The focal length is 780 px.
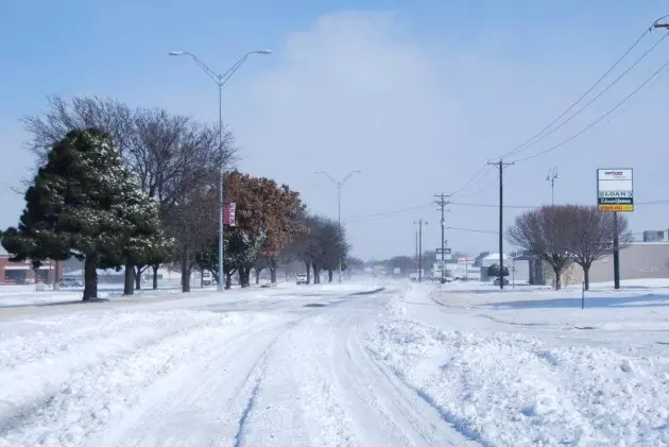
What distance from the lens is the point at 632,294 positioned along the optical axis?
148 ft

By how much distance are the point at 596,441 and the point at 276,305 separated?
1247 inches

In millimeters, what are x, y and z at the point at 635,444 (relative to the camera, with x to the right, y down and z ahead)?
(3053, 2240, 7898)

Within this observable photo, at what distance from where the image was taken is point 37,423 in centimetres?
978

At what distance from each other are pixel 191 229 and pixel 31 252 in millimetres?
15660

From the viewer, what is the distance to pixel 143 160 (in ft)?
158

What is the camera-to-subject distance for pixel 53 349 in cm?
1534

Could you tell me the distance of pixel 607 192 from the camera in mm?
54844

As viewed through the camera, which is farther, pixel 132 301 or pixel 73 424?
pixel 132 301

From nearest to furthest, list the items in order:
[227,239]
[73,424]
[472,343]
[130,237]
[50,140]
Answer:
[73,424] → [472,343] → [130,237] → [50,140] → [227,239]

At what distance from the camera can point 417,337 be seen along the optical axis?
19484mm

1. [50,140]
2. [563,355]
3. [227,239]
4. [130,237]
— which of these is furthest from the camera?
[227,239]

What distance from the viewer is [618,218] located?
6612 centimetres

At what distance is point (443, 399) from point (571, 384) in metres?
1.94

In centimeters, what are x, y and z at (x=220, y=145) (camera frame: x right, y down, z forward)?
(-739, -502, 5044)

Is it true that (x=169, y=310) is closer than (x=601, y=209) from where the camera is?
Yes

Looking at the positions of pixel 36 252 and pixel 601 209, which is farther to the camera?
pixel 601 209

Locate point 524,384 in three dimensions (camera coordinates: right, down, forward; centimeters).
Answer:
(282, 240, 1160)

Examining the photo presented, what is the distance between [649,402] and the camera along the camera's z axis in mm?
9672

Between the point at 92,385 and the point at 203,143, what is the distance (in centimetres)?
3975

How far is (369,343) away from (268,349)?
286cm

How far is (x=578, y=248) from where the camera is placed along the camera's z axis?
6241 centimetres

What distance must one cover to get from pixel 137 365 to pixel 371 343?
23.3 feet
